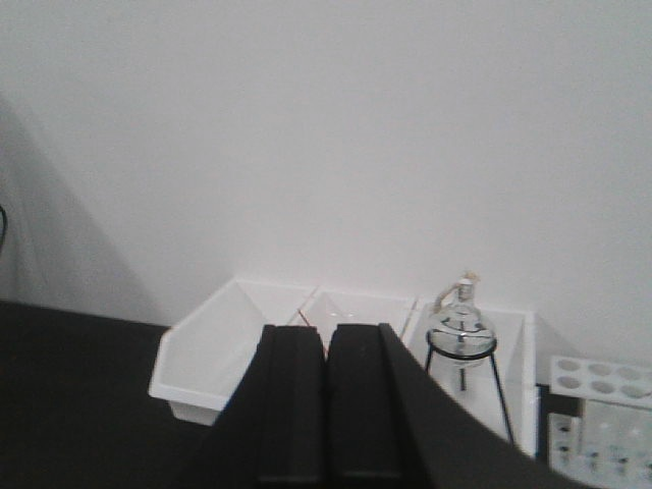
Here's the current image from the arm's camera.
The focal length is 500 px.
If I'm looking through this camera, how far away is the surface at 350,47 in millimetres?

657 millimetres

Check if the surface at 148,152 is closer to camera than the surface at 167,453. (Y/N)

N

I'd like the distance from the camera to the surface at 84,69. I need it in millimetres.

822 millimetres

Straight-line distance, the surface at 45,24 to the surface at 148,152 in millimetres?

260 millimetres

Which is farther from the spot the photo was taken from, the surface at 45,24 or the surface at 42,313?

the surface at 42,313

Is the surface at 63,28 in excess of 400 millimetres from the lens? (Y/N)

Y

Could you work out the distance between the surface at 84,69 and the surface at 63,28 in millimetres?

69 millimetres

